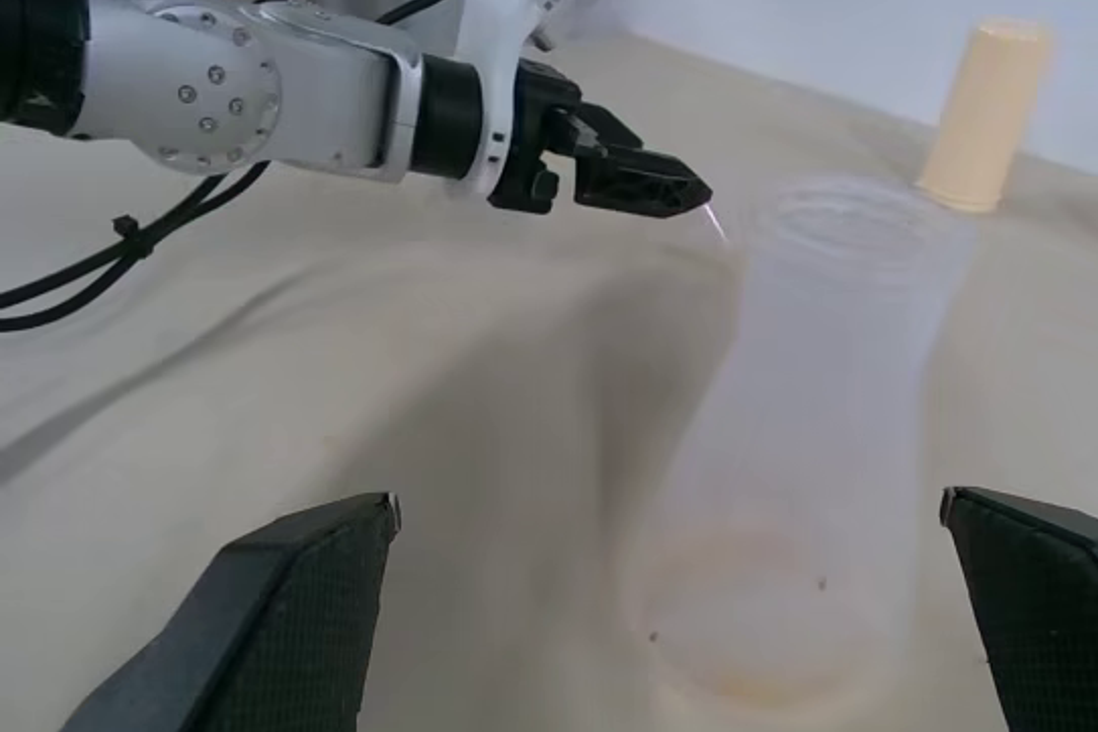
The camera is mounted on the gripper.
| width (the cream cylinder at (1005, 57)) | 2.2 inches |
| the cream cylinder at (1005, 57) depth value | 20.6 inches |
